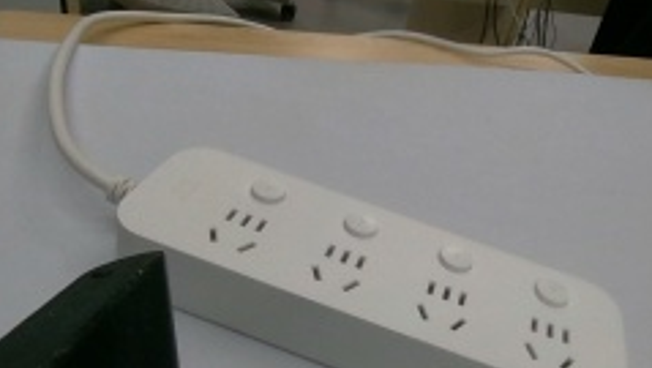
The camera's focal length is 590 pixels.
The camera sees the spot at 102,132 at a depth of 12.7 inches.
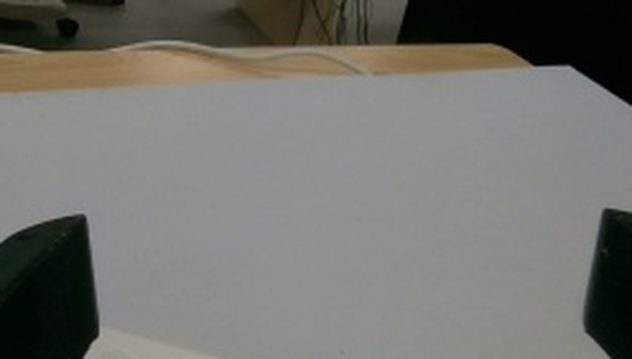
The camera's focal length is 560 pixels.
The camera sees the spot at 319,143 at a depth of 16.0 inches.
